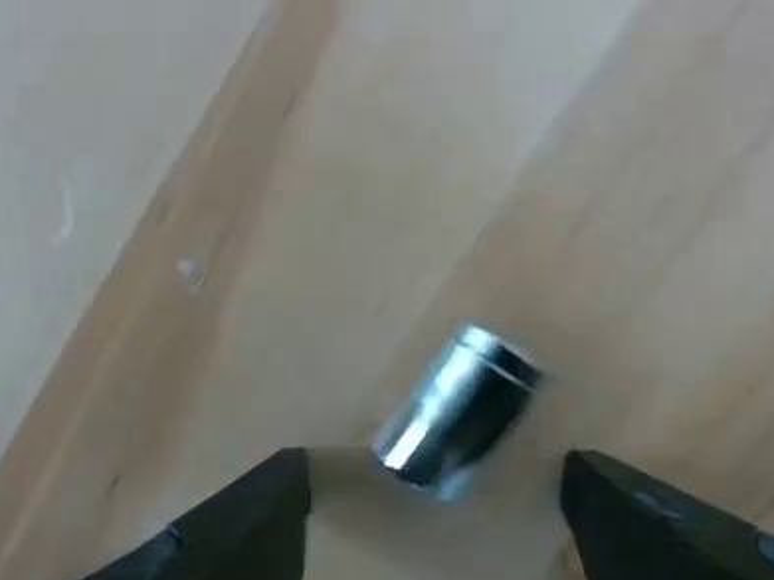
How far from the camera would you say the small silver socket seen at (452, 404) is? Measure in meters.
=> Roughly 0.100 meters
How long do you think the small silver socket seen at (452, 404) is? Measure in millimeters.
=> Roughly 27 millimeters
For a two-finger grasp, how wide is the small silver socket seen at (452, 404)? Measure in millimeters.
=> Roughly 15 millimeters
